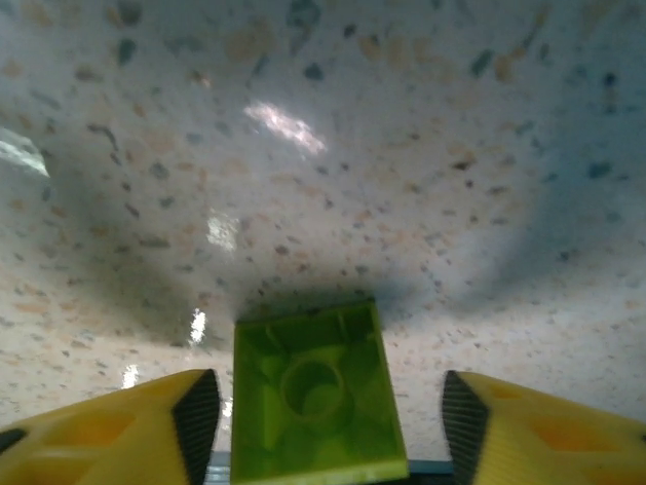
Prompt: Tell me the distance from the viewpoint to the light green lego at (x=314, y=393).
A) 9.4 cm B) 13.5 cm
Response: A

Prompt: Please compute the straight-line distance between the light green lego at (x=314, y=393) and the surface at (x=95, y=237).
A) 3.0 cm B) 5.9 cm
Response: B

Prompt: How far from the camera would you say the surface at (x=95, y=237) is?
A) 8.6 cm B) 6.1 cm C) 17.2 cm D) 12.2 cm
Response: B

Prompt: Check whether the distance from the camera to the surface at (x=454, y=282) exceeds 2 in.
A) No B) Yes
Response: B

